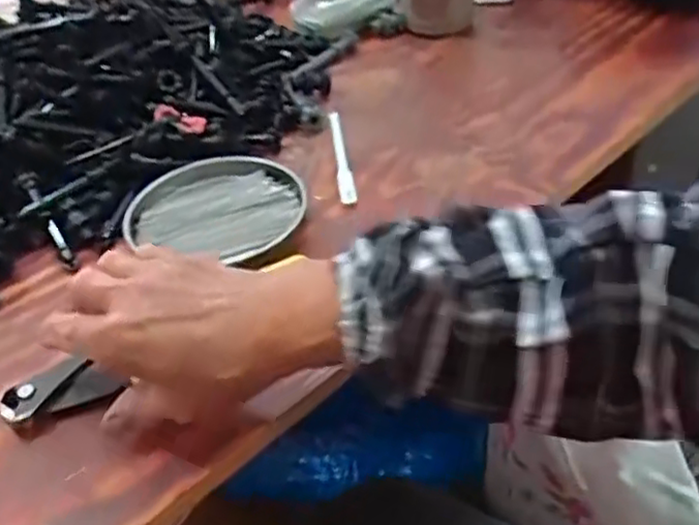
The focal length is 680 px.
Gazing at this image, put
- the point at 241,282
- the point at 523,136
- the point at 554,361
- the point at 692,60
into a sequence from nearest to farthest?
1. the point at 554,361
2. the point at 241,282
3. the point at 523,136
4. the point at 692,60

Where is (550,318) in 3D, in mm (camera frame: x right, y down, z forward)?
(85, 24, 288)

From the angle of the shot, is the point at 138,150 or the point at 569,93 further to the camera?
the point at 569,93

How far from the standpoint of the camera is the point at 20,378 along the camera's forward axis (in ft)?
1.328

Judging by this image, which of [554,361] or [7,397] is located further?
[7,397]

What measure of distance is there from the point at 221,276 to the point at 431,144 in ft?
0.955

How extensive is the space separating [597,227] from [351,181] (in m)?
0.278

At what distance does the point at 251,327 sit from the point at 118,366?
0.074 m

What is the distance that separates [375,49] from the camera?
0.729 meters

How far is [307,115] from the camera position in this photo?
0.608 m

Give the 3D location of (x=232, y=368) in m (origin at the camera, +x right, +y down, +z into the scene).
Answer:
(-0.054, 0.049, 0.313)

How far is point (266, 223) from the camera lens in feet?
1.679

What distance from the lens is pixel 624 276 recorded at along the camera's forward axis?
28.7 cm

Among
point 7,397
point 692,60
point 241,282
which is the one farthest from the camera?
point 692,60

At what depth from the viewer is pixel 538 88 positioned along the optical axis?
61.3cm

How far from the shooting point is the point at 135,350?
0.323m

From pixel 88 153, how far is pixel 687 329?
464mm

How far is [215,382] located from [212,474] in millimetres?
78

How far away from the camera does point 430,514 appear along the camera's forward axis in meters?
0.531

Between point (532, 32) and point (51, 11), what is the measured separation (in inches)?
19.32

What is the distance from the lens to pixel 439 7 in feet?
2.294

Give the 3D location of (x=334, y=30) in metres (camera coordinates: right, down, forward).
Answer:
(-0.016, -0.249, 0.728)

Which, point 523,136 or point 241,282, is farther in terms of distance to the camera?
point 523,136
